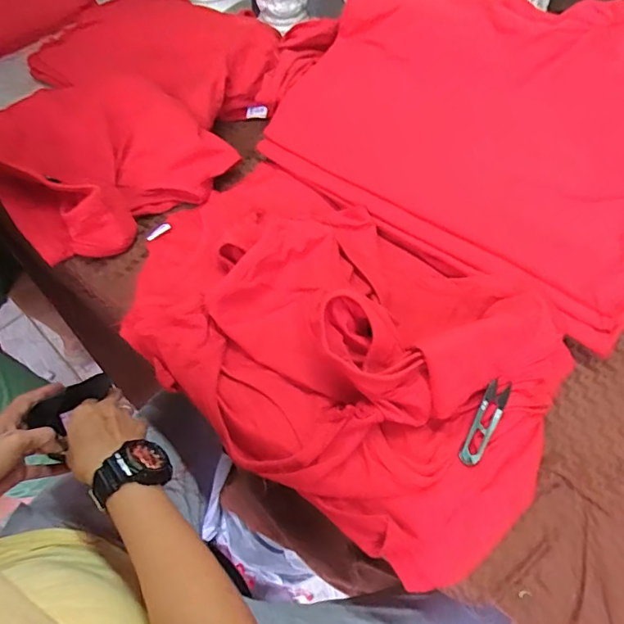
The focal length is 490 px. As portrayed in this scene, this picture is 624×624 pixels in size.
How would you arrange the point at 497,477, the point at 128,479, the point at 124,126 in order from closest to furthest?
the point at 128,479
the point at 497,477
the point at 124,126

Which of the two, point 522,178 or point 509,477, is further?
point 522,178

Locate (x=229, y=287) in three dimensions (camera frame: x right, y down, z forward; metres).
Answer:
(-0.091, -0.028, 0.537)

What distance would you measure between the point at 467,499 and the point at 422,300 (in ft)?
0.75

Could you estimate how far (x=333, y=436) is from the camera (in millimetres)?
491

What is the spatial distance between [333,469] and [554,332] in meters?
0.28

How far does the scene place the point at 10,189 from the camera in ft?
2.20

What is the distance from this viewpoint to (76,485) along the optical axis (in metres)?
0.61

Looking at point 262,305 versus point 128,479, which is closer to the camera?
point 128,479

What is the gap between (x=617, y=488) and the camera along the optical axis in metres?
0.50

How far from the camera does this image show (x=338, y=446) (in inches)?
19.09

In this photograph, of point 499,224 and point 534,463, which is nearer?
point 534,463

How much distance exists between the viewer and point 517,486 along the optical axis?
489mm

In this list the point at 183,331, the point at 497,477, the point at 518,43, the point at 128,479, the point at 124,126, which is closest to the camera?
the point at 128,479

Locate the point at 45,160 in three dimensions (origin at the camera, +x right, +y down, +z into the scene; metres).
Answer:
(-0.381, -0.216, 0.697)

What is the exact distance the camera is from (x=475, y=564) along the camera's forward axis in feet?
1.52

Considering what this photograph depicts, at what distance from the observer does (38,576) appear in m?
0.40

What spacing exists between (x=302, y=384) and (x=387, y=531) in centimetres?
17.0

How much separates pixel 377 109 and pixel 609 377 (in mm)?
470

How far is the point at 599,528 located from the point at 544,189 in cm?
41.1

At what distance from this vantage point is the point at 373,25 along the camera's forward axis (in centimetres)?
68.4

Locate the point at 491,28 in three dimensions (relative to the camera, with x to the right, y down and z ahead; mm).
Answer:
(238, -376, 646)

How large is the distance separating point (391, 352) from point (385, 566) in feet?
1.41
